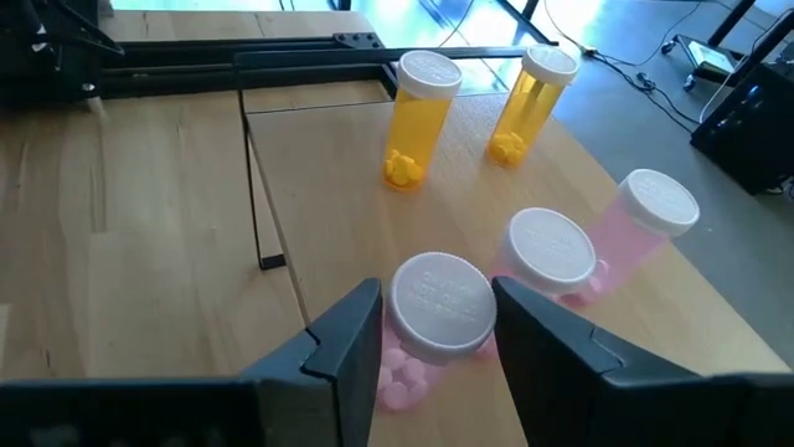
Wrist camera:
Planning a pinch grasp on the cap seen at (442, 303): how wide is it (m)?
Approximately 0.026 m.
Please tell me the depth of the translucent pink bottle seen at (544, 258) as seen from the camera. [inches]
Approximately 4.3 in.
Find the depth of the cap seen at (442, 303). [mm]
Approximately 94 mm.
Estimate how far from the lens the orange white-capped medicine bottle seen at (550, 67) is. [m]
Approximately 0.183 m.
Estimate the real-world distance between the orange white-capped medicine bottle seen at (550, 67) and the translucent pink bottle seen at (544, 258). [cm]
Approximately 11.4 cm.
